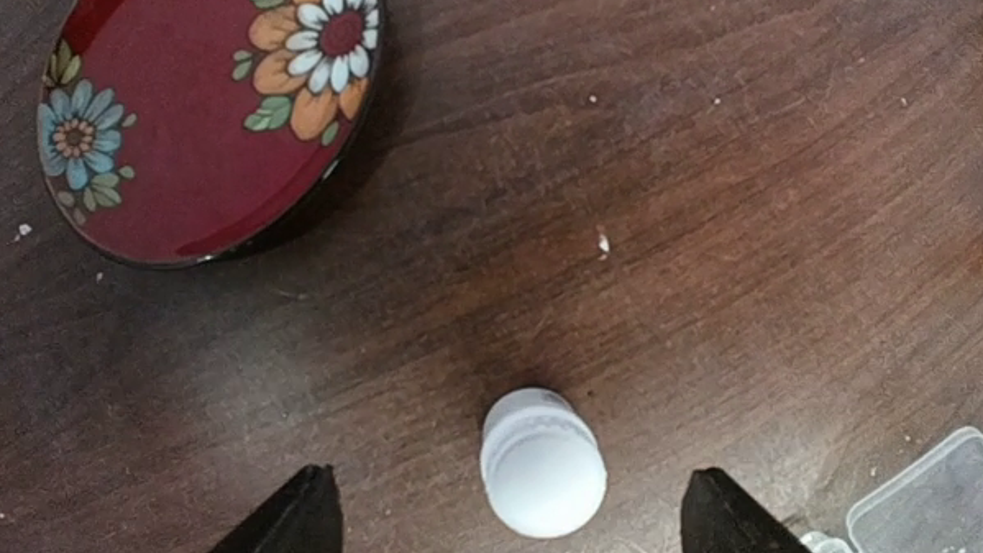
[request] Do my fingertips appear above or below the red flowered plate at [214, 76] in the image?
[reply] Below.
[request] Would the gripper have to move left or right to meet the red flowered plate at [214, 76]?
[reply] Left.
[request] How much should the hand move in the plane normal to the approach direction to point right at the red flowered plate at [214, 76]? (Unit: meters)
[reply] 0.117 meters to the left; 0.058 meters up.
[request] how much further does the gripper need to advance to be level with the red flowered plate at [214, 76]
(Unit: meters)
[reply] Roughly 0.132 meters.
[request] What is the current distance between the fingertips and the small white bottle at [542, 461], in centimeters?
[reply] Roughly 3.0 centimeters.
